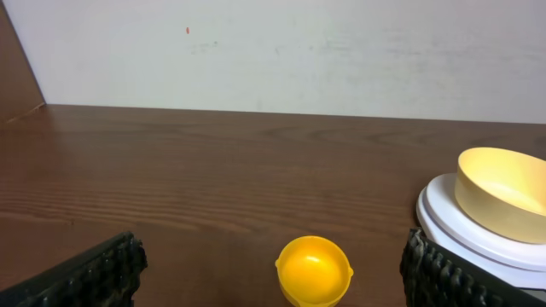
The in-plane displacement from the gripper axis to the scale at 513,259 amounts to 22.1 centimeters right and 12.8 centimeters down.
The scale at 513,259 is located 28.0 centimeters from the end effector's fingertips.
